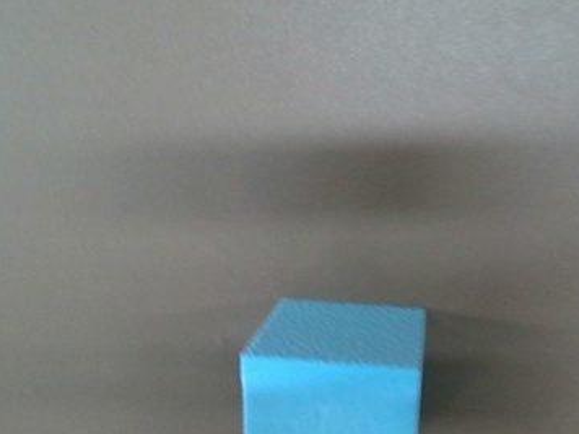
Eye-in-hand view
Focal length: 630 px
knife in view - No.
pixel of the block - (334, 412)
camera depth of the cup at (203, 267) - No cup visible.
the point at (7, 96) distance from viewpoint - 273 millimetres.
